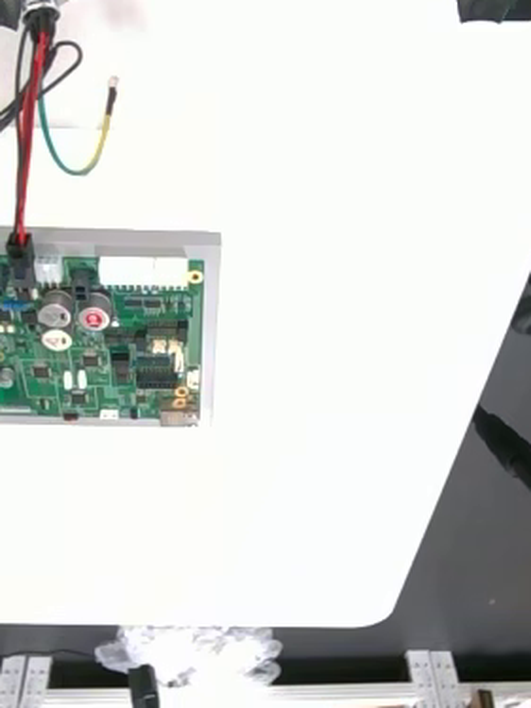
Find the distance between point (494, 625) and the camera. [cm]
258.8 cm
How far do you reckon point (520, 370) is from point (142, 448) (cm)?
118.2 cm
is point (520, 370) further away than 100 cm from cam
Yes
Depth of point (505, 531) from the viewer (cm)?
216.5 cm
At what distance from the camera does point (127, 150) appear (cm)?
54.7 cm
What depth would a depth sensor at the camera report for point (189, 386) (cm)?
50.8 cm
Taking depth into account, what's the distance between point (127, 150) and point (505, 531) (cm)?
191.5 cm
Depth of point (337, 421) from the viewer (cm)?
77.8 cm
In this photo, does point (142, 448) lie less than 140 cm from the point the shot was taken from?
Yes
